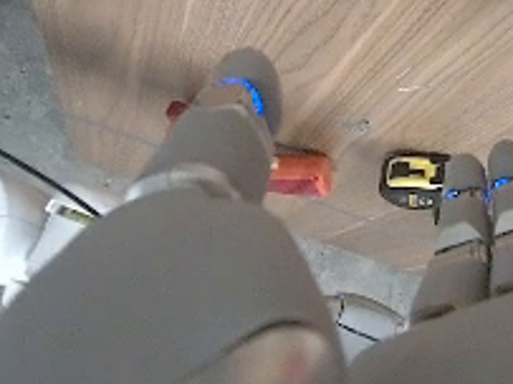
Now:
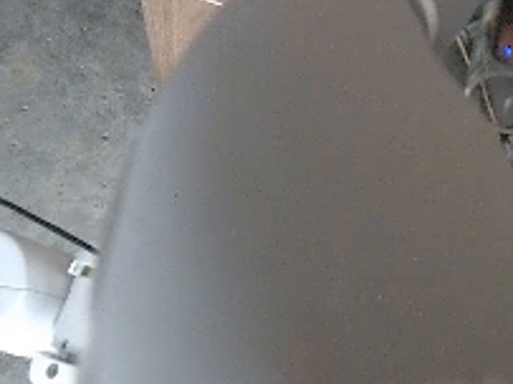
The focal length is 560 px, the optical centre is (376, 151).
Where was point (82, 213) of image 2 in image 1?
out of view
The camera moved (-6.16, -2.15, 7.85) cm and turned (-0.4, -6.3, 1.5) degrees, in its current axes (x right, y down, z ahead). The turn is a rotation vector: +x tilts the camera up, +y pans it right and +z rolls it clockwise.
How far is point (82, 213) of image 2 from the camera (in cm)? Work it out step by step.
In image 1: out of view, so can't triangulate
Estimated depth ≈ 75.1 cm
